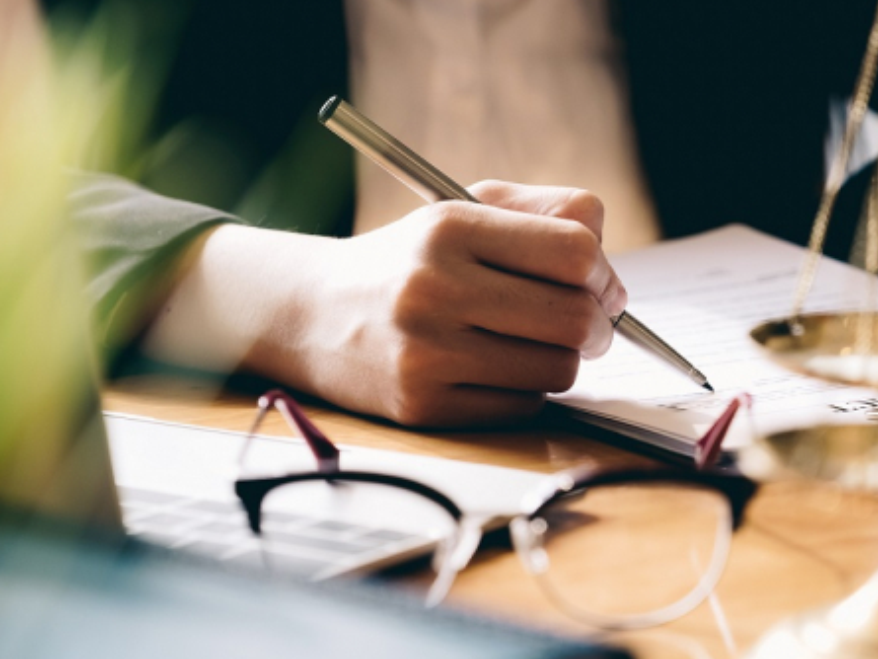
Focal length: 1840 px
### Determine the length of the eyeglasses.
around 0.129 m

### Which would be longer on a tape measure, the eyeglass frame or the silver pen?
the silver pen

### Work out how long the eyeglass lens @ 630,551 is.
around 0.052 m

